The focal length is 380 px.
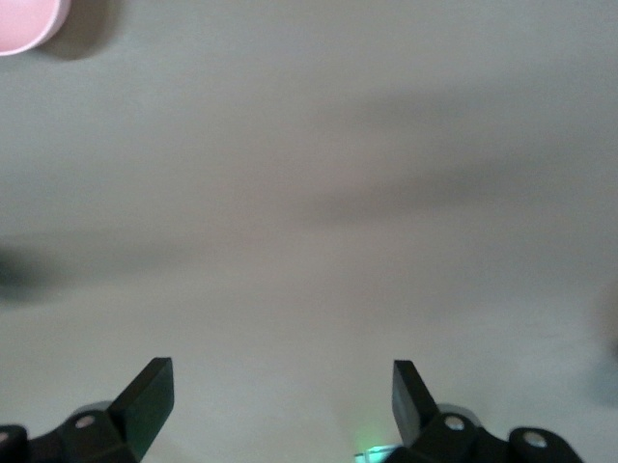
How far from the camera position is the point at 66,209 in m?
0.421

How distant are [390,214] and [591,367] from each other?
0.436 meters

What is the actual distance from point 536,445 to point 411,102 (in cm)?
35.9

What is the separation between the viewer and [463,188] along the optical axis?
1.436ft

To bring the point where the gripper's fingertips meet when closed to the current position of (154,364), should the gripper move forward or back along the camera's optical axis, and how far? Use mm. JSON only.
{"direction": "back", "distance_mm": 22}

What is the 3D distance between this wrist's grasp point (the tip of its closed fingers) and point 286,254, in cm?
30.0

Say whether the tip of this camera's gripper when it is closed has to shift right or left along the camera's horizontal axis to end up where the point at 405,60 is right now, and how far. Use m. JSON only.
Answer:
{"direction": "right", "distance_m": 0.105}

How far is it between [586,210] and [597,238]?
4.9cm

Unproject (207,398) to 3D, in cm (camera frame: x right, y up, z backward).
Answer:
(-15.7, -25.0, -56.0)

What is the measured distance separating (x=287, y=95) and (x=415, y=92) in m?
0.134

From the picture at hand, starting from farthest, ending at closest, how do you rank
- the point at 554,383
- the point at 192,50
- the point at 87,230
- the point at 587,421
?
1. the point at 587,421
2. the point at 554,383
3. the point at 87,230
4. the point at 192,50

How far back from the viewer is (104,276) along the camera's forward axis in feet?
1.510

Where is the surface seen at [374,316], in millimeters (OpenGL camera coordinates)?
(86, -115, -511)

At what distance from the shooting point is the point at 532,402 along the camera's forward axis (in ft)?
1.993

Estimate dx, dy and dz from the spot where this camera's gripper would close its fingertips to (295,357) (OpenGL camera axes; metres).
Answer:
(-0.011, -0.119, -0.371)

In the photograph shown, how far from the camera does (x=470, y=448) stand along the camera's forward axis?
9.5 centimetres

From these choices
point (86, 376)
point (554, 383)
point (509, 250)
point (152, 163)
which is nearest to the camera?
point (152, 163)

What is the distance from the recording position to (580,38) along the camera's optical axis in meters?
0.375

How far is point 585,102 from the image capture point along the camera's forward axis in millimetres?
403

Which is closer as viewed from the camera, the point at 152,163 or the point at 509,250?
the point at 152,163

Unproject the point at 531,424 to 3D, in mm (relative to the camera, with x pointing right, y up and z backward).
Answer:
(376, -328, -632)

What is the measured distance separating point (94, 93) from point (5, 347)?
376 mm

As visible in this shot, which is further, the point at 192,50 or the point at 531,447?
the point at 192,50

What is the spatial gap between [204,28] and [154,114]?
9.9 cm

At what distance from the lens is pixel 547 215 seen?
0.459m

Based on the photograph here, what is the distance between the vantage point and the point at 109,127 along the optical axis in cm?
38.6
